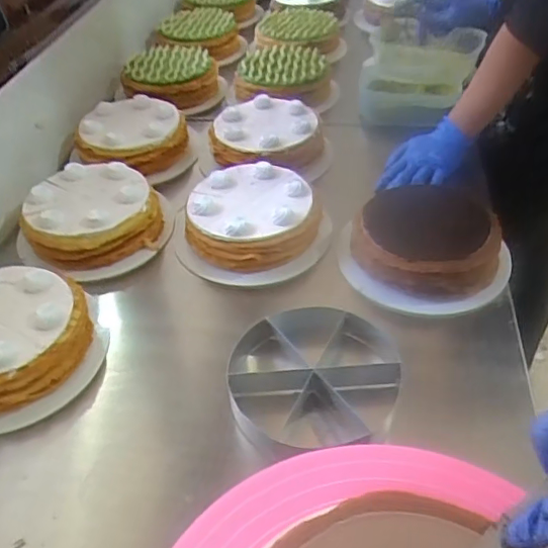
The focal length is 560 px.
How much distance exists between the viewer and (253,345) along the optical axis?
61.5 cm

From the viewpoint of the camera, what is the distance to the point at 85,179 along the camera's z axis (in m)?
0.788

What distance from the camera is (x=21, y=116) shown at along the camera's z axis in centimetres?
86.6

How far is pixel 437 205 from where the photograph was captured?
0.728 meters

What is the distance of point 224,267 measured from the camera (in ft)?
2.347

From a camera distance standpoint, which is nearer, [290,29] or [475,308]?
[475,308]

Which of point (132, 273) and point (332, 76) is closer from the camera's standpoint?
point (132, 273)

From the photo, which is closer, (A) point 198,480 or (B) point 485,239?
(A) point 198,480

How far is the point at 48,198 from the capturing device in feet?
2.474

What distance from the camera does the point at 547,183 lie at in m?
0.948

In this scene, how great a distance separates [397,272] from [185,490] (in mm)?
329

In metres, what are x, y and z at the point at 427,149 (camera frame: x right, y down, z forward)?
(0.237, -0.193, 0.873)

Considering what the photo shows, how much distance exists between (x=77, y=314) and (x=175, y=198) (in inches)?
14.50

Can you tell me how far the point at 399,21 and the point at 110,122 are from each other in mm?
596

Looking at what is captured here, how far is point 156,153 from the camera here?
2.921ft

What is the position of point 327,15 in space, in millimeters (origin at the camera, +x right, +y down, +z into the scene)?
(118, -574, 1253)

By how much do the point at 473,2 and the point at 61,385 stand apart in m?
0.900

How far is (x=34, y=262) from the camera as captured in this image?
0.759 meters

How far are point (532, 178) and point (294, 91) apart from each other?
426 millimetres

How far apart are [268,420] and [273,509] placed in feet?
0.699

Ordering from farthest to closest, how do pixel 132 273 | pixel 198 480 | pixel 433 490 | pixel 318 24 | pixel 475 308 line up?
1. pixel 318 24
2. pixel 132 273
3. pixel 475 308
4. pixel 198 480
5. pixel 433 490

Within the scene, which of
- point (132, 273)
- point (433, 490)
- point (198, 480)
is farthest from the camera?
point (132, 273)

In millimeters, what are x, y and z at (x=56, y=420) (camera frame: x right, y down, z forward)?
(-227, 152, 587)
